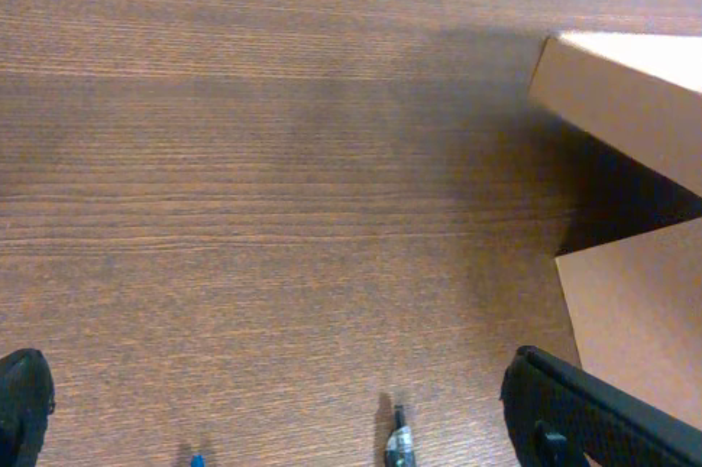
**does the tool need to go right to center on the box at (649,90)
Answer yes or no.**
yes

**Report the depth value at the box at (649,90). Tell me briefly.**
That's 21.5 centimetres.

**In this camera frame, is the box at (649,90) above or below where the gripper is pointing, i.e. should it move up or down? Tell me briefly.**
That's a move up.

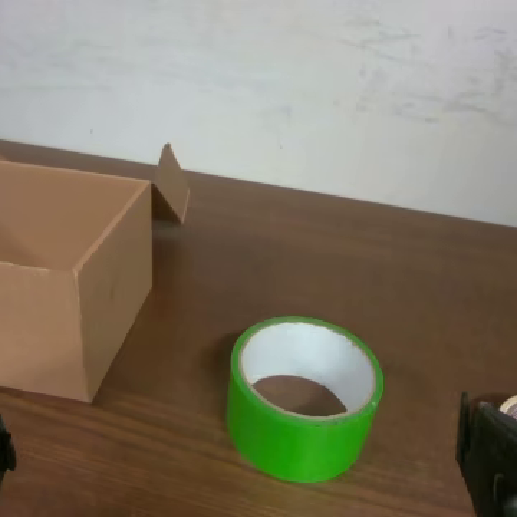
**does the tool need to go right to center on the green tape roll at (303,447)
Answer yes or no.**
yes

**Report the depth value at the box at (32,241). Tell me briefly.**
That's 40.2 centimetres.

**In this camera frame, is the green tape roll above or below where the gripper is pointing, i.e. should it move up or down? Tell me briefly.**
That's a move down.

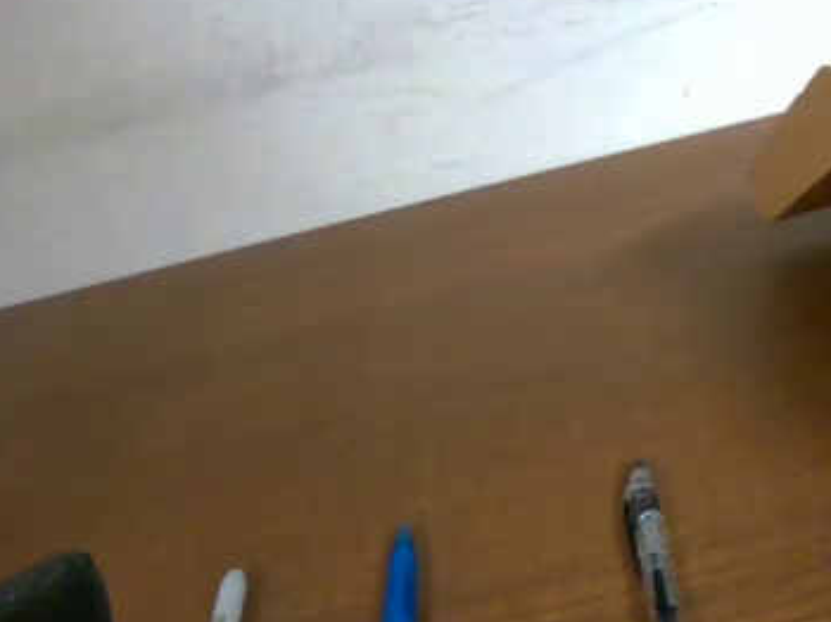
**does the tool need to go right to center on the grey pen at (639,504)
Answer yes or no.**
yes

**Report the depth value at the marker at (233,589). Tell me briefly.**
That's 31.3 centimetres.

**In this camera frame, is the marker at (233,589) above or below where the gripper is pointing, i.e. should it move up or down? Tell me briefly.**
That's a move down.

